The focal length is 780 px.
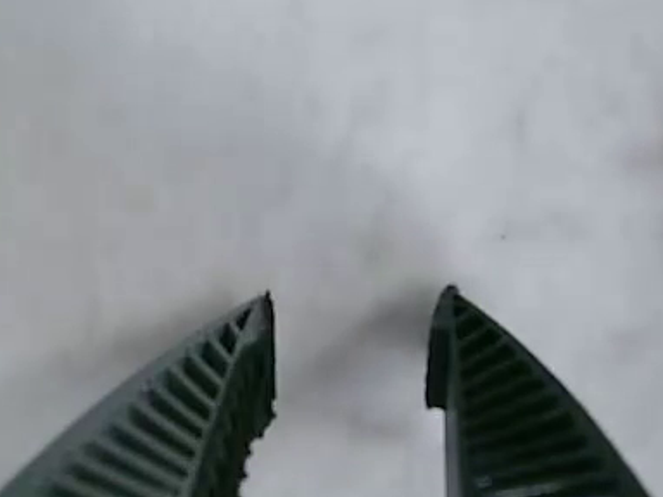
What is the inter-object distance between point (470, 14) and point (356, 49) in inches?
0.75

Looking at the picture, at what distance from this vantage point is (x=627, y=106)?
0.411 ft

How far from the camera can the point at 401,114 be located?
0.419ft

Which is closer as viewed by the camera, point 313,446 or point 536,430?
point 536,430

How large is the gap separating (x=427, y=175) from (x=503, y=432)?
47 mm

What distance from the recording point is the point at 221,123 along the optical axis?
13.0 centimetres

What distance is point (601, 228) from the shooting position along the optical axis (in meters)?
0.13

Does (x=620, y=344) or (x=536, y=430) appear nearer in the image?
(x=536, y=430)

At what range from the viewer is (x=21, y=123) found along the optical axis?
0.432ft

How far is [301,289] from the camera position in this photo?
133mm

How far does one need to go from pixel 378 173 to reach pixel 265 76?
25 mm

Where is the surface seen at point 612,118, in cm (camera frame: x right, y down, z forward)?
(4.5, -2.1, 12.6)

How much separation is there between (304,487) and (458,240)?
0.05 metres

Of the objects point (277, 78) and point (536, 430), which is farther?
point (277, 78)

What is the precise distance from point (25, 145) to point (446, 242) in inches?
2.89

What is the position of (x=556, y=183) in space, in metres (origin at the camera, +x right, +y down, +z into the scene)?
(0.037, -0.011, 0.128)

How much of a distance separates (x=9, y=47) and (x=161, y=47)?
0.03 meters

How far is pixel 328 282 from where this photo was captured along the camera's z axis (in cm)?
13.2

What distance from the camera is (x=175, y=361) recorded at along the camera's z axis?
0.353 feet

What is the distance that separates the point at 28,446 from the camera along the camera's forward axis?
0.456ft

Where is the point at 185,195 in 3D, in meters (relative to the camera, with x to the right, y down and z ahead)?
(-0.025, -0.009, 0.132)
